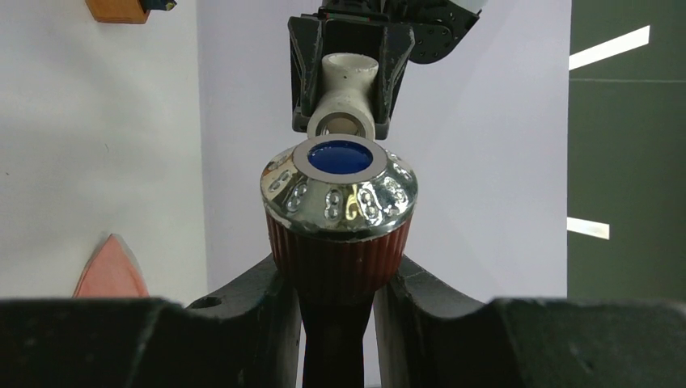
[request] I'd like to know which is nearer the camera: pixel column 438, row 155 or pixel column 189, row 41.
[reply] pixel column 189, row 41
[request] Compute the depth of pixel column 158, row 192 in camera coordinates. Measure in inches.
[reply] 20.3
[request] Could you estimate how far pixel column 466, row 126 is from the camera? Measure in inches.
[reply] 33.1
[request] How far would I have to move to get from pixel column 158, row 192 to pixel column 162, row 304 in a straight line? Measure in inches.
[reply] 21.4
